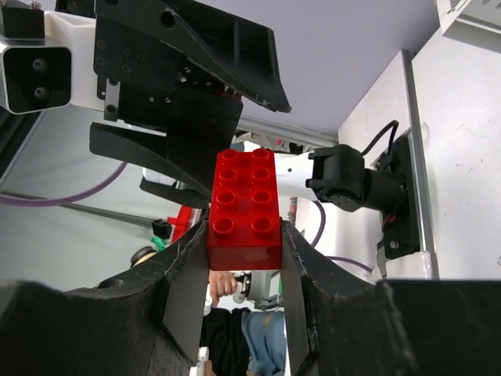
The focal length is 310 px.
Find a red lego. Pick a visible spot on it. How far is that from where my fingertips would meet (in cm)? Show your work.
Where the fingertips would meet: pixel (245, 224), depth ≈ 14.9 cm
Red lego: pixel (244, 234), depth ≈ 12.9 cm
Ahead = object depth - fingertip depth = 12.9 - 14.9 = -2.0 cm
Right of the fingertips ≈ 0.0 cm
Down from the fingertips ≈ 0.2 cm
Straight-line distance = √(ahead² + right² + down²) = √((-2.0)² + 0.0² + 0.2²) = 2.0 cm
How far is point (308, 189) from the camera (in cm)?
46.4
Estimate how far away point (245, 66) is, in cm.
16.4
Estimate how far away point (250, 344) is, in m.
1.149
